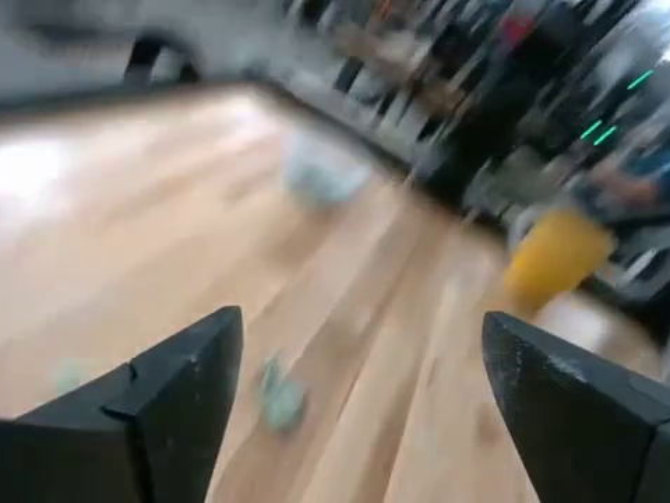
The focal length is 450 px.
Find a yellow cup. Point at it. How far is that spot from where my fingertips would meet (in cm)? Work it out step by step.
Where the fingertips would meet: pixel (370, 335), depth ~ 11.0 cm
Yellow cup: pixel (568, 245), depth ~ 51.8 cm
Forward = object depth - fingertip depth = 51.8 - 11.0 = 40.8 cm
Right of the fingertips ~ 26.6 cm
Down from the fingertips ~ -3.2 cm
Total distance = sqrt(forward**2 + right**2 + down**2) = sqrt(40.8**2 + 26.6**2 + (-3.2)**2) = 48.8 cm
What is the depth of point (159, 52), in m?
0.607
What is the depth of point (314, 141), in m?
0.563
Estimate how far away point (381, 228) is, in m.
0.543
